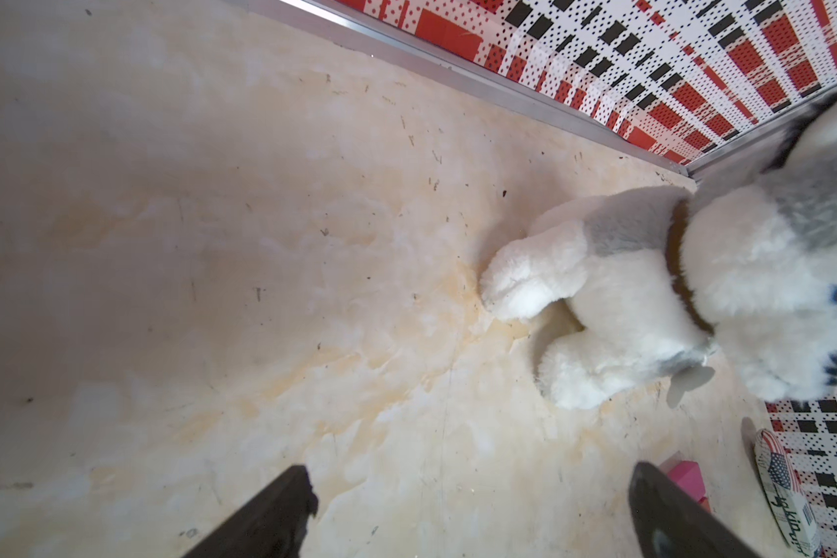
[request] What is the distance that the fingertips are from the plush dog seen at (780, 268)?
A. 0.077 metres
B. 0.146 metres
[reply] B
